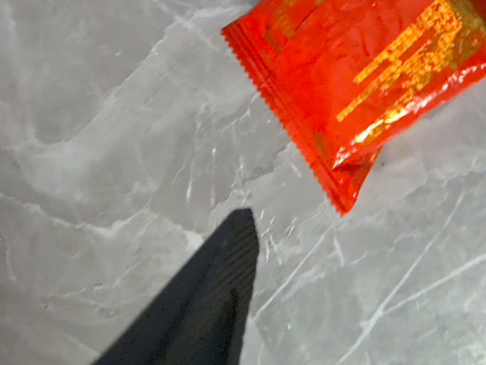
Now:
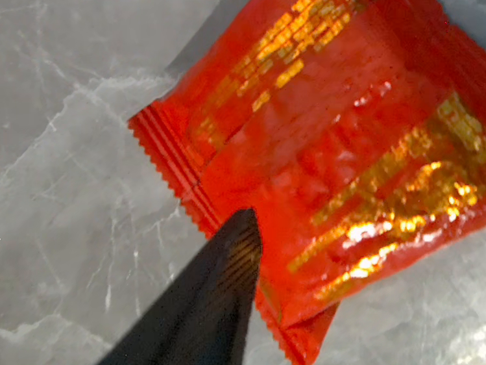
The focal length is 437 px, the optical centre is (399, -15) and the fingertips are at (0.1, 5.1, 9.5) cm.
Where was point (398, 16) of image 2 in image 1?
out of view
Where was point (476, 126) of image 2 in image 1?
[470, 6]
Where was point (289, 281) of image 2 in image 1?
[338, 129]
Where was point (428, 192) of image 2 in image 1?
[437, 52]
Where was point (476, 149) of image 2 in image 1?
[470, 21]
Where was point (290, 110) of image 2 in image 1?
[341, 2]
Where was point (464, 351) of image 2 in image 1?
[465, 204]
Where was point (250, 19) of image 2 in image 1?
out of view
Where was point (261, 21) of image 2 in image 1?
out of view
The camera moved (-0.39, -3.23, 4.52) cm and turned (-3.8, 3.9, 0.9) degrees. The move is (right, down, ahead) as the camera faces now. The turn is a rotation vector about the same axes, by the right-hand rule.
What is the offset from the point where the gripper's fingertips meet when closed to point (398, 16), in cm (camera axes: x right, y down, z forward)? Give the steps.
In image 1: out of view, so can't triangulate
Depth ≈ 10.2 cm
Right of the camera = (x - centre x) * depth / focal length = (398 - 399) * 10.2 / 437 = 0.0 cm
Down from the camera = (y - centre y) * depth / focal length = (16 - (-15)) * 10.2 / 437 = 0.7 cm
From the fingertips = (right, down, depth) - fingertips = (0.0, 0.7, 10.2) - (0.1, 5.1, 9.5) = (-0.1, -4.4, 0.7) cm
Would closing now pinch that exact spot? no
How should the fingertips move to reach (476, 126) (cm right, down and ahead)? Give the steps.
In image 1: (470, 6)
Lens distortion: small
Without the rotation = (470, 6) rotated by (3.8, -3.9, -0.9) degrees = (440, -24)
Shift in y = -24 - 126 = -150 px
Pixels from centre = -24 - (-15) = -9 px
Depth = (focal length * move down - pixels from centre * move ahead) / shift = (437 * (-3.23) - (-9) * 4.52) / (-150) = (-1411.51 - (-40.68)) / (-150) = -1370.83 / (-150) = 9.1 cm
Right of the camera = (x - centre x) * depth / focal length = (476 - 399) * 9.1 / 437 = 1.6 cm
Down from the camera = (y - centre y) * depth / focal length = (126 - (-15)) * 9.1 / 437 = 2.9 cm
From the fingertips = (right, down, depth) - fingertips = (1.6, 2.9, 9.1) - (0.1, 5.1, 9.5) = (1.5, -2.2, -0.4) cm
Would closing now pinch that exact spot? no
